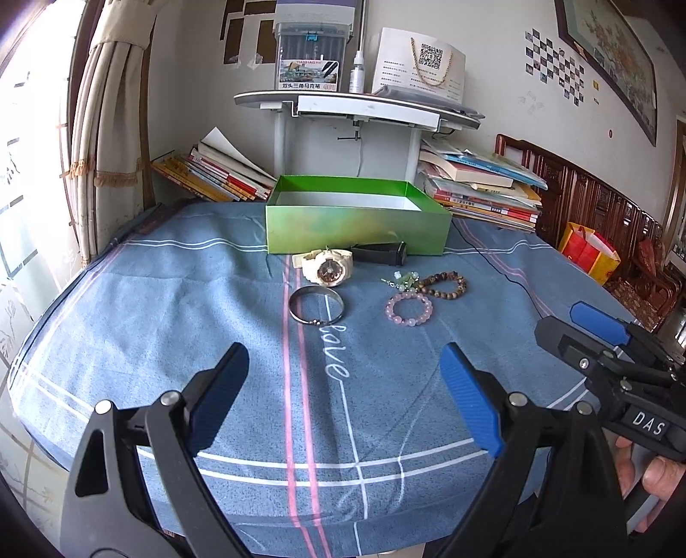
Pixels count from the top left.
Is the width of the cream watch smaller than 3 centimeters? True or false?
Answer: false
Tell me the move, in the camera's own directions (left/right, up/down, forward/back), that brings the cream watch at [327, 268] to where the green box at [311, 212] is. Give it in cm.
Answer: left 2.4 centimeters, up 7.4 centimeters, forward 3.6 centimeters
